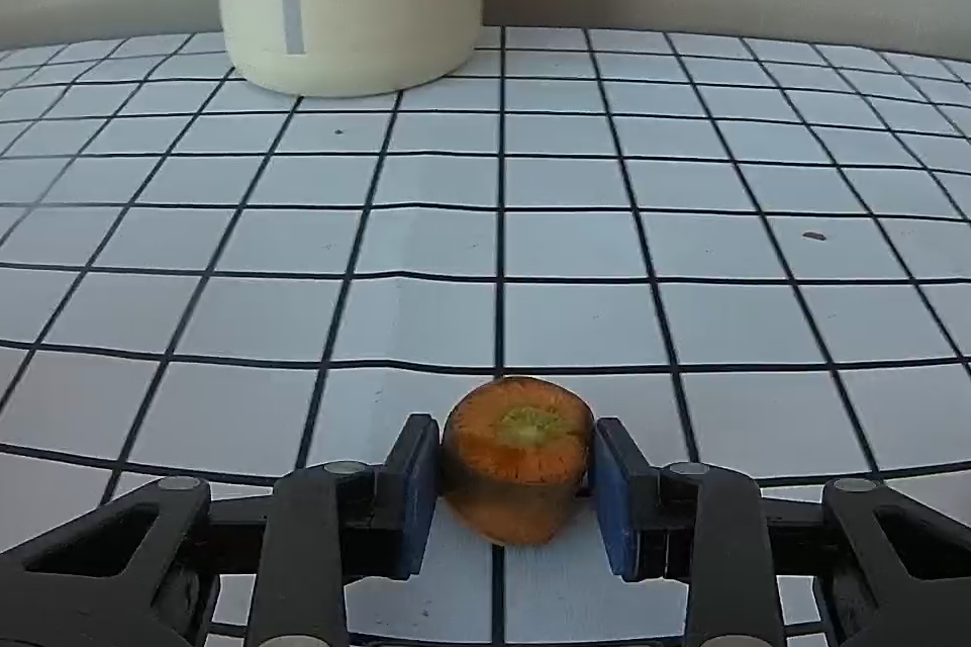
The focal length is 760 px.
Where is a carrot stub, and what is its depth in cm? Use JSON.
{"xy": [518, 439], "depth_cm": 13.6}
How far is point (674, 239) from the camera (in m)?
0.251
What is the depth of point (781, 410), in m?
0.188
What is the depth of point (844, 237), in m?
0.255
